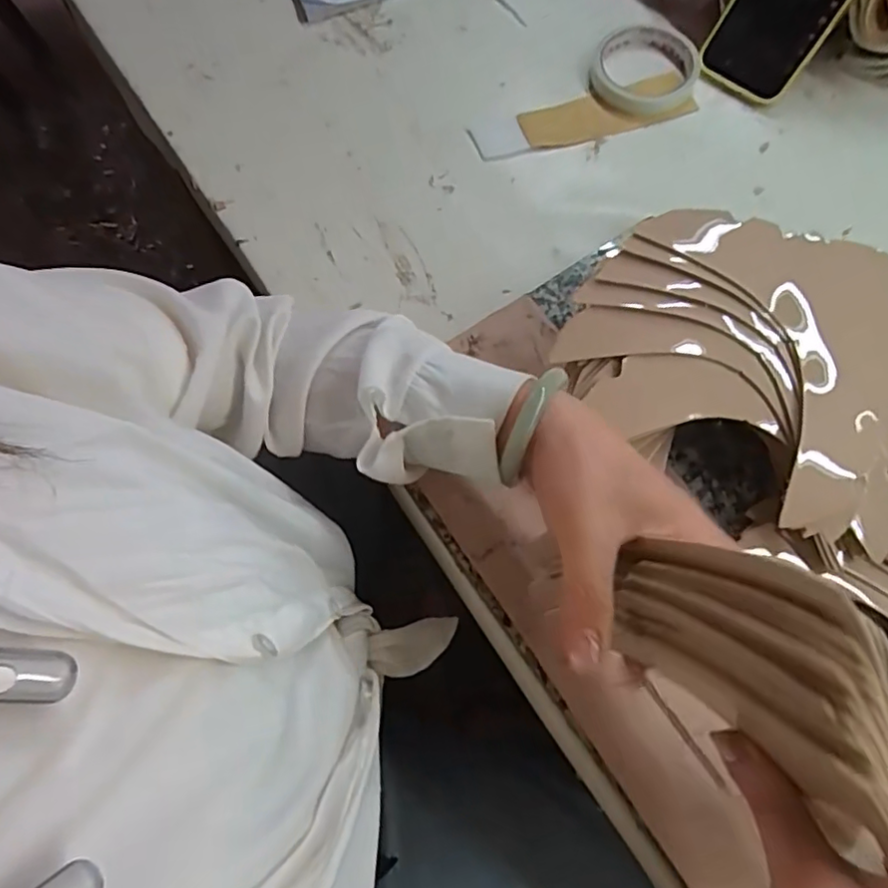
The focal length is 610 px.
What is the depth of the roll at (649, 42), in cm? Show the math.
Endpoints: (587, 73), (699, 73)
True size ≈ 9.8 cm
Size in pixels = 699 − 587 = 112 px
Depth = focal length × true size ÷ size in pixels = 610 × 9.8 ÷ 112 = 53.4 cm
